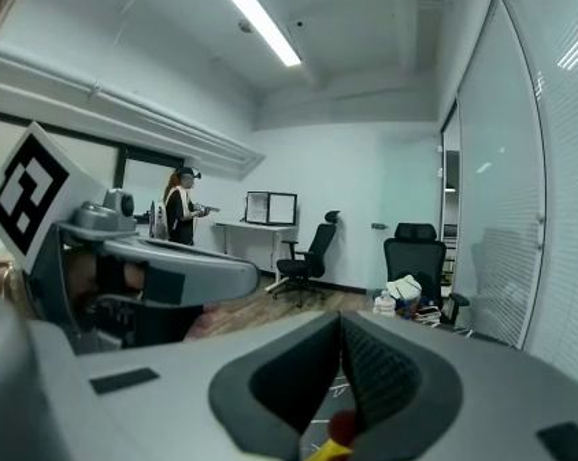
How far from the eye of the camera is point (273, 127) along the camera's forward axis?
11.271ft

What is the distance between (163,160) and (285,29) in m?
2.402

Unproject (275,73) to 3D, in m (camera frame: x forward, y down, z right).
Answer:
(2.916, -2.591, -0.335)

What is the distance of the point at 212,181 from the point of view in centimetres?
333.6

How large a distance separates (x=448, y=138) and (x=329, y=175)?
1.787 m

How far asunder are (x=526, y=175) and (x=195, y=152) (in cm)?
358.0

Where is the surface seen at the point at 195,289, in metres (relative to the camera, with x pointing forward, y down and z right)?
(0.125, 0.036, -0.058)

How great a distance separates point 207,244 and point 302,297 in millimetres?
1719

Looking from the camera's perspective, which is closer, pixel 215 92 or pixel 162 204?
pixel 162 204

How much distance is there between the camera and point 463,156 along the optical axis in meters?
1.227

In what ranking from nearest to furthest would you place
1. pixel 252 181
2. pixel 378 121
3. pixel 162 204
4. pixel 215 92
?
pixel 162 204, pixel 378 121, pixel 215 92, pixel 252 181

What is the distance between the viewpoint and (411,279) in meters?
1.355

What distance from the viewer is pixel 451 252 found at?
2.311 meters

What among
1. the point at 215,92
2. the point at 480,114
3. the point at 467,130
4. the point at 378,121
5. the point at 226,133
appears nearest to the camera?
the point at 480,114

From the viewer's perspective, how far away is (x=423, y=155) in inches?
87.51

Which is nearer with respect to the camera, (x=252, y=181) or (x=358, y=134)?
(x=358, y=134)

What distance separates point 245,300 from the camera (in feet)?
8.820

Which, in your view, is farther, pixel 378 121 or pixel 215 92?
pixel 215 92

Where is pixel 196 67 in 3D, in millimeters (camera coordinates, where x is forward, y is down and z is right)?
(2456, -2282, -1473)

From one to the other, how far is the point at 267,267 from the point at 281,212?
104.3 cm

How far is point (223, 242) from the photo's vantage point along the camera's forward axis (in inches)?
143.32

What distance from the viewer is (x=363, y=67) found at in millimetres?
2523

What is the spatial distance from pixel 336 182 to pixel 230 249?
2.153 m
